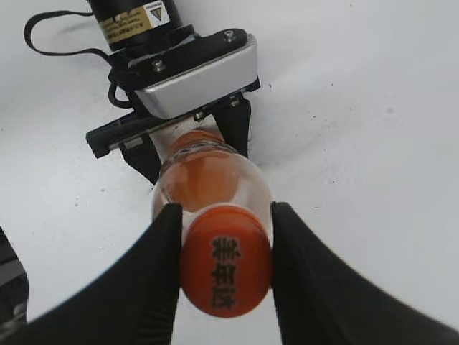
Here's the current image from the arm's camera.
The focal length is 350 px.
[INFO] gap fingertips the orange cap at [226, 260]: 2 centimeters
